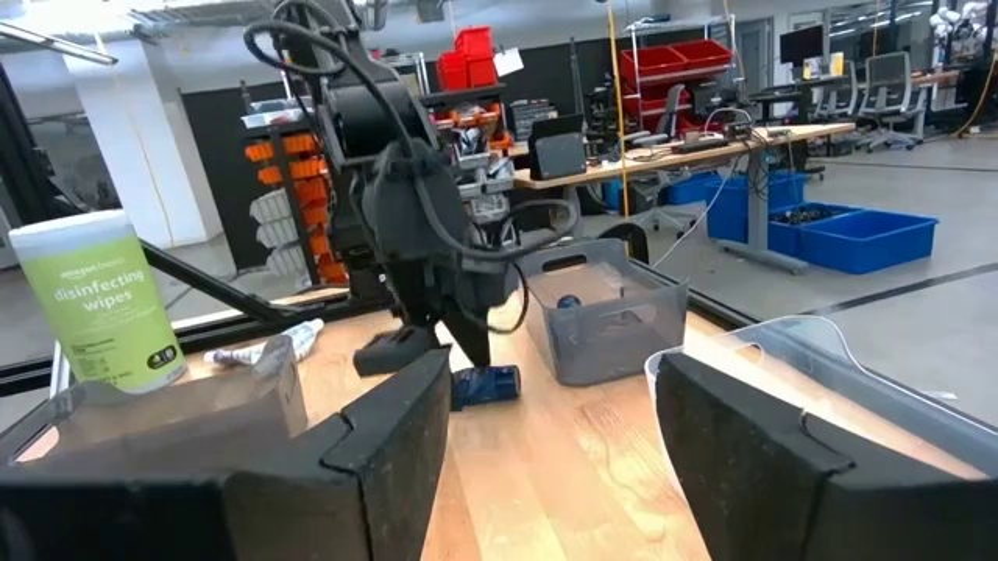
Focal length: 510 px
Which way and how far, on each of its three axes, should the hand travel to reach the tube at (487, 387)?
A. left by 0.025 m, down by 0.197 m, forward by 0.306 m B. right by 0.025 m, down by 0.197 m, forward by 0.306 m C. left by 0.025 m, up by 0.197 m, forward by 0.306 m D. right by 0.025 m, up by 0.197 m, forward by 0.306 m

A

